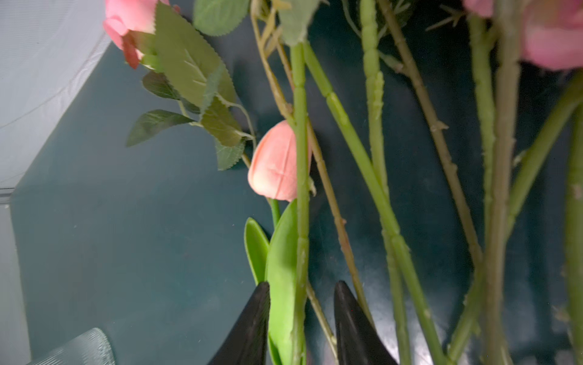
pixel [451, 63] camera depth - 9.3 centimeters
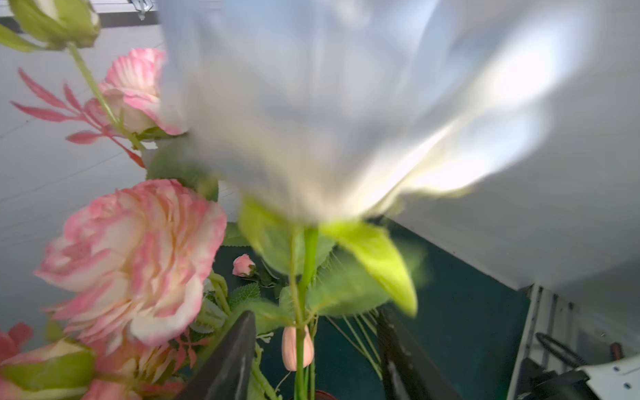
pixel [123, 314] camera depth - 9.2 centimeters
